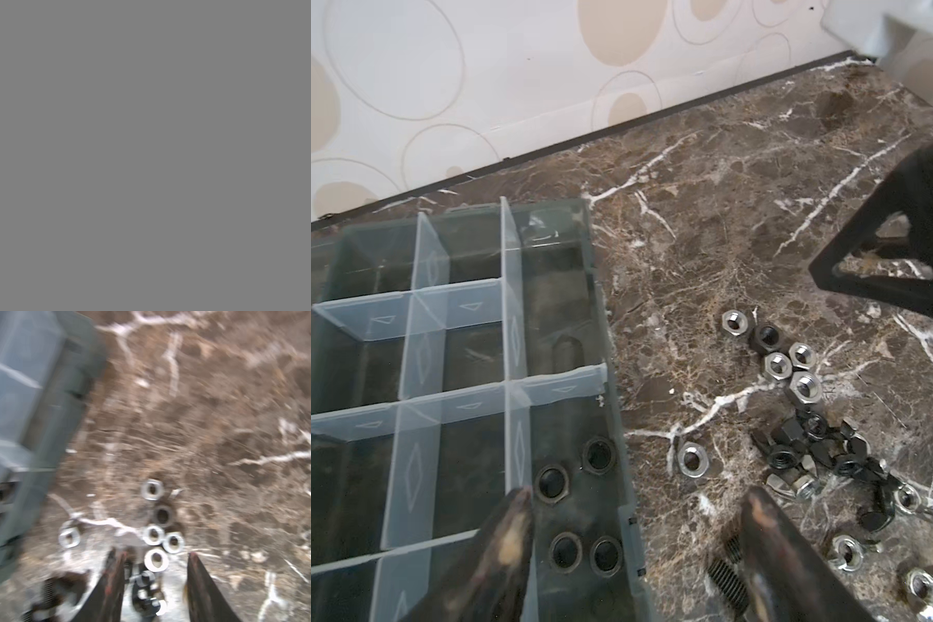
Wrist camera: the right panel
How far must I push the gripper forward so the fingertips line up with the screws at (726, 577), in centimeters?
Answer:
6 cm
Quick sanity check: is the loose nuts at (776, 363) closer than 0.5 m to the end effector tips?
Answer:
yes
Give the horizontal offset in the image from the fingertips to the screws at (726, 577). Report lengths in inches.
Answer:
right by 2 in
